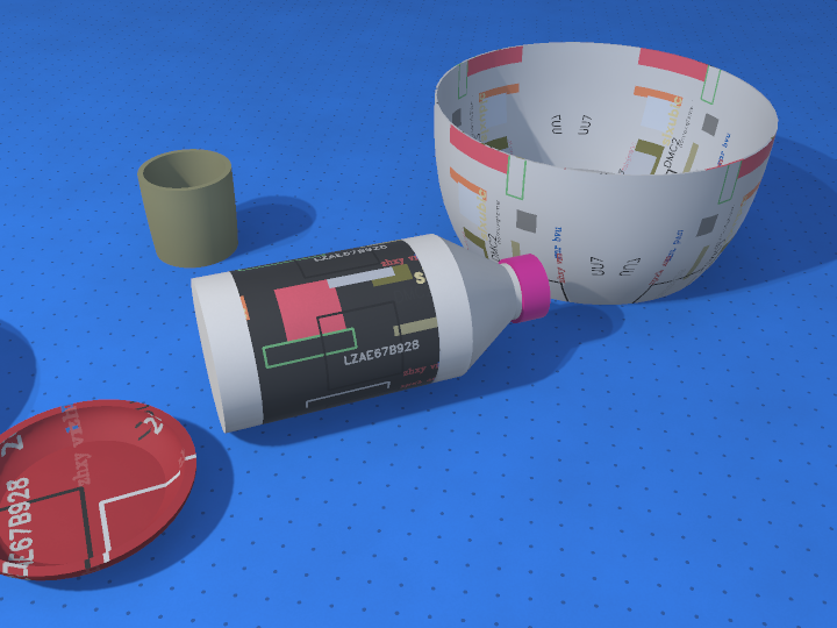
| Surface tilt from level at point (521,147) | 72 degrees |
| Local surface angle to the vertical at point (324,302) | 58 degrees |
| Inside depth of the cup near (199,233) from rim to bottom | 4.5 cm |
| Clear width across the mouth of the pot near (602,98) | 17.3 cm |
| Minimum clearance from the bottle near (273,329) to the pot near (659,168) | 1.6 cm |
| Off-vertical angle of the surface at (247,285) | 86 degrees |
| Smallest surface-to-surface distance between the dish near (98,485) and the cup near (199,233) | 12.0 cm |
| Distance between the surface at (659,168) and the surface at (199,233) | 28.1 cm |
